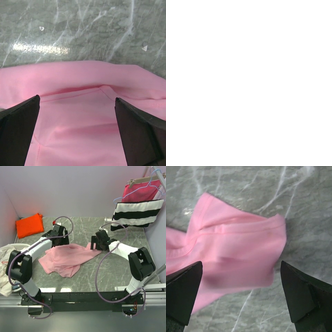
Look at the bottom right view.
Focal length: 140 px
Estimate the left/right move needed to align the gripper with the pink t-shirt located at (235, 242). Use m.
0.007 metres to the left

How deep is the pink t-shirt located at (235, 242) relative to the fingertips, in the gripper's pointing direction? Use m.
About 0.031 metres

